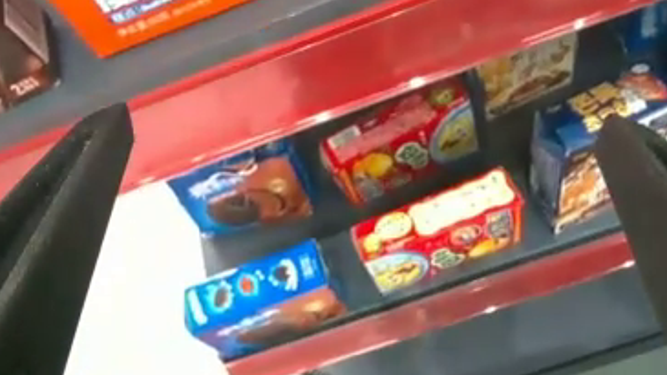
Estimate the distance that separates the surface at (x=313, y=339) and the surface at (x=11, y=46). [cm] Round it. The vector from the surface at (x=313, y=339) to the surface at (x=11, y=46) has a length of 39 cm.
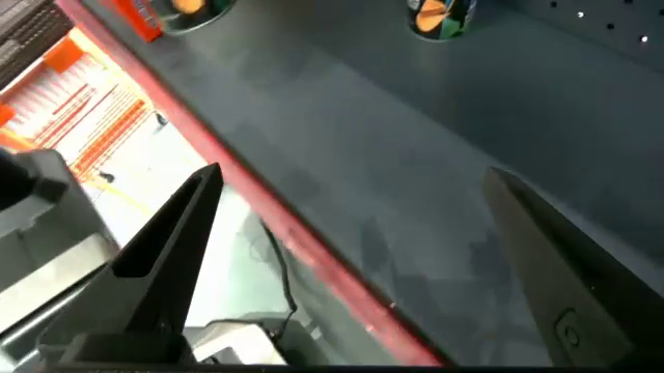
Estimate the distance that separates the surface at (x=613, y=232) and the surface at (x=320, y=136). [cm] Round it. The vector from the surface at (x=613, y=232) to the surface at (x=320, y=136) has a length of 26 cm.
